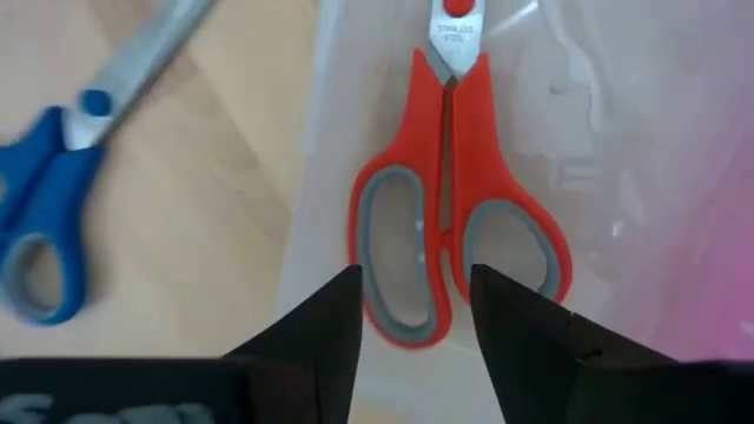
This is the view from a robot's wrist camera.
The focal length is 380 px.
- Find the gripper displacement, left-right and up-down in the camera view, that aligns it with the red scissors at pixel (488, 190). In cm, please. Digits only. Use signs: + is left and up.
= (-2.4, +2.0)
- Q: how far are the fingertips from the blue scissors at pixel (51, 163), in cm? Digits only.
= 15.0
- how much further forward from the fingertips to the red scissors at pixel (488, 190)
In cm, please. Digits only.
= 2.1
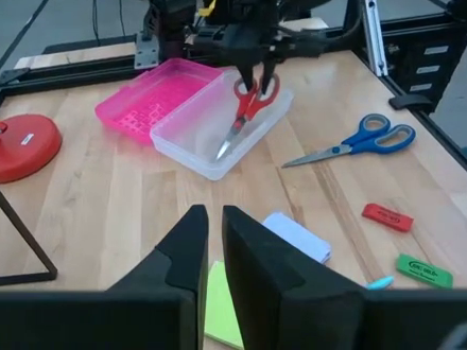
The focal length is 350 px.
- Find the gripper displacement, left-right and up-down in the camera view, that aligns it with the red block. In cm, please. Digits only. Positive means left and up.
= (-23.0, -13.8)
- how much further forward from the fingertips to the red block
In cm, please. Digits only.
= 24.0
